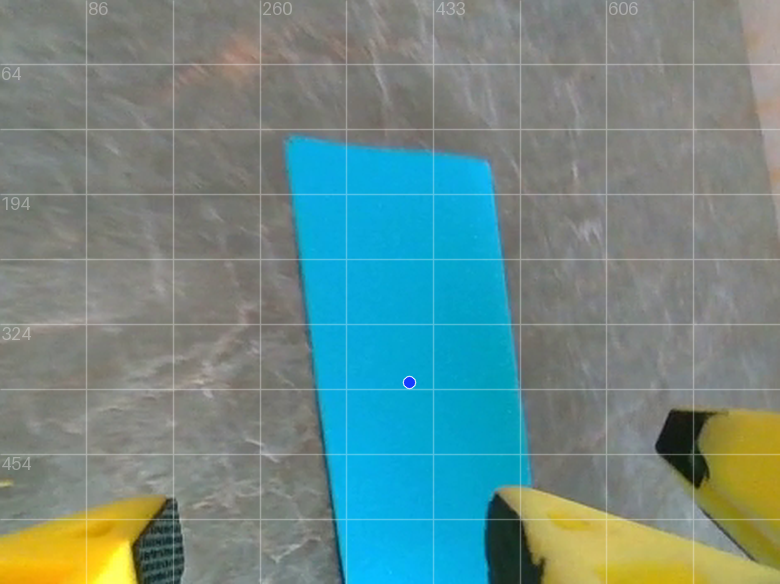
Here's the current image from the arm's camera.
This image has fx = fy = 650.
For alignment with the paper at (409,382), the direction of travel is right.
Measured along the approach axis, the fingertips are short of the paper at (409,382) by 11.0 cm.
